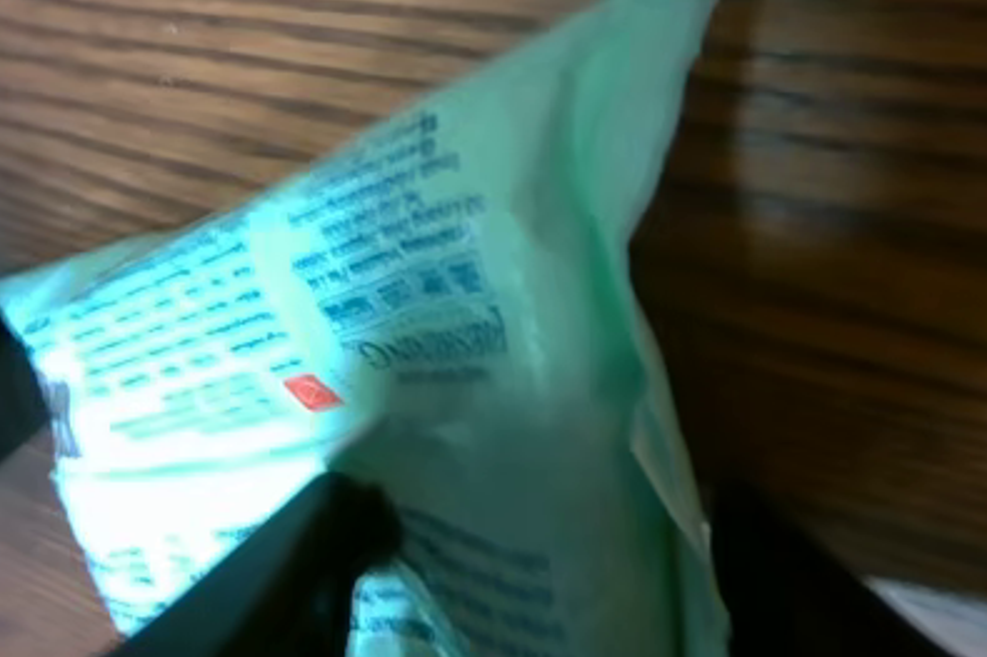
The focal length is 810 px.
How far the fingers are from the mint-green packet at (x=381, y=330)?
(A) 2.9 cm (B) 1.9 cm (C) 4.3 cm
A
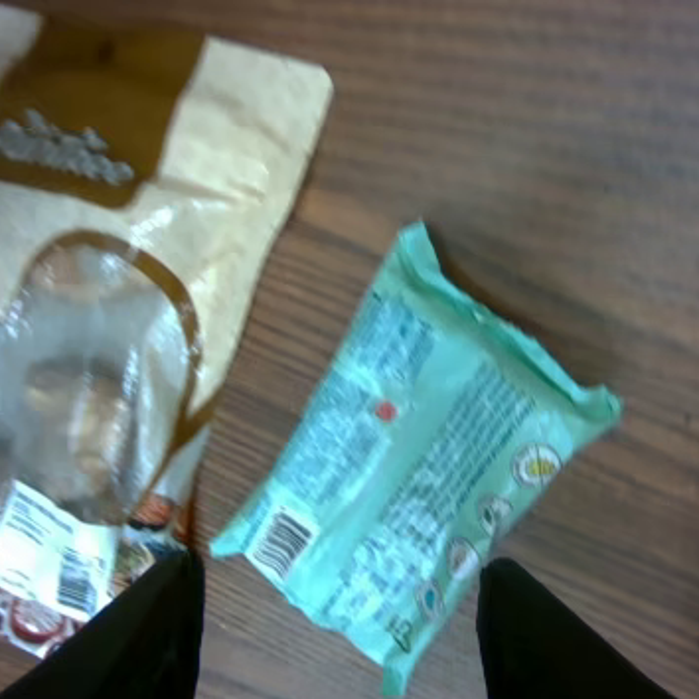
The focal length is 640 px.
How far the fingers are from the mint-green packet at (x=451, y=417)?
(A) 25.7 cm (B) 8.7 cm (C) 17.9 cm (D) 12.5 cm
B
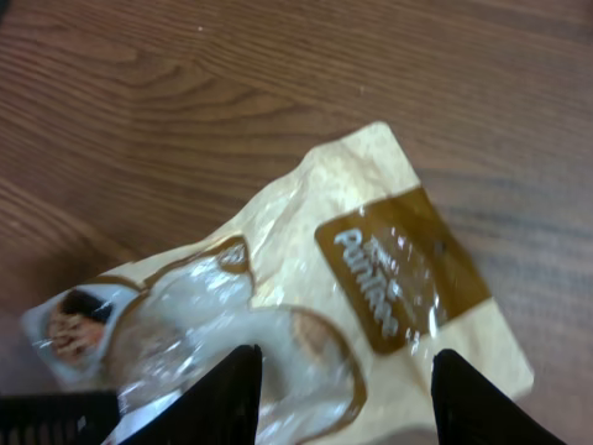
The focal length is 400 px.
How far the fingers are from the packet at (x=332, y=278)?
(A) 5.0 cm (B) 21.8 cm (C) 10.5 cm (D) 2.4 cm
C
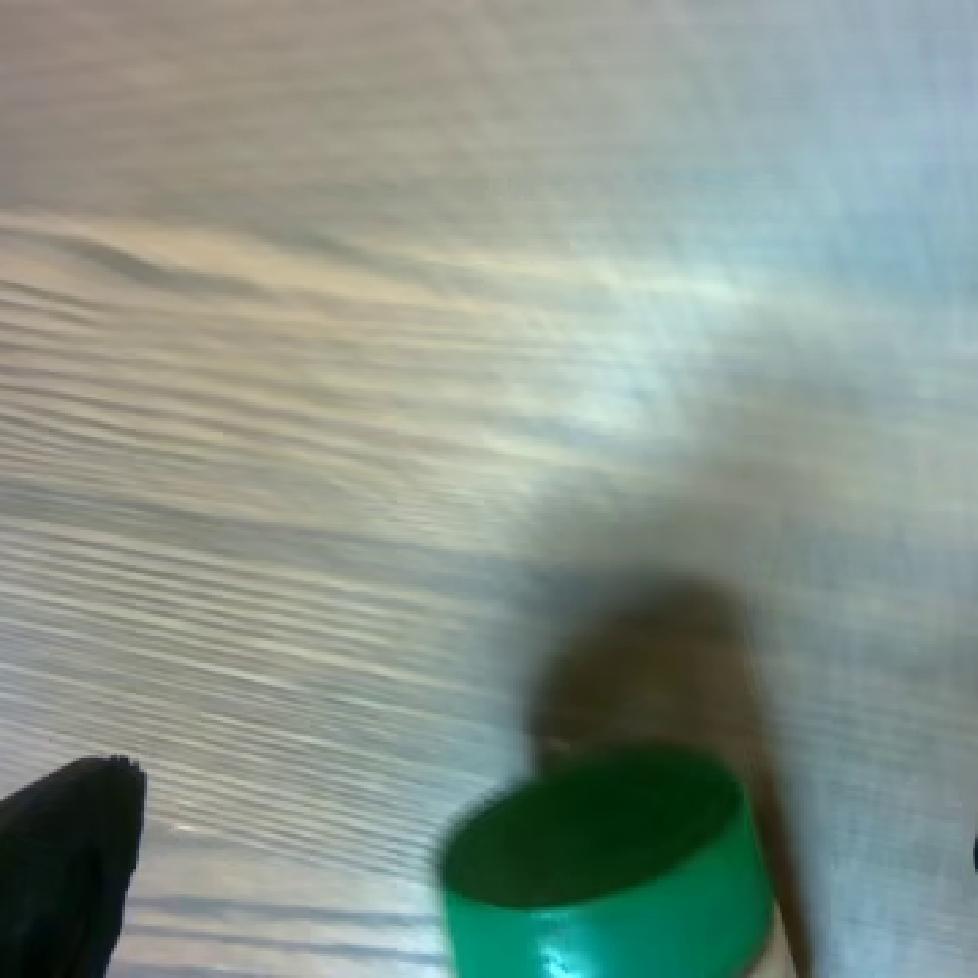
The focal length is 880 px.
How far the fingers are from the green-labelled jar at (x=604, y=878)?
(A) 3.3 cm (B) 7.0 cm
B
